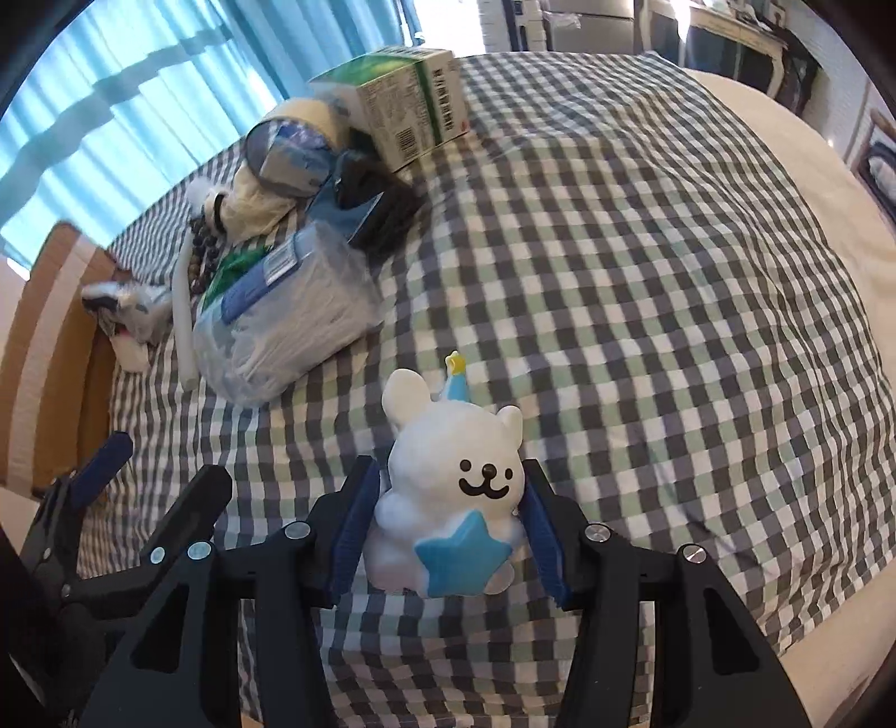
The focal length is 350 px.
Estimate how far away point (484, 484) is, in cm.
8.9
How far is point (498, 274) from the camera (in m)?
0.156
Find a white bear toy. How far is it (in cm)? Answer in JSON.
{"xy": [446, 532], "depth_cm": 8.3}
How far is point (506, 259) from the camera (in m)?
0.157
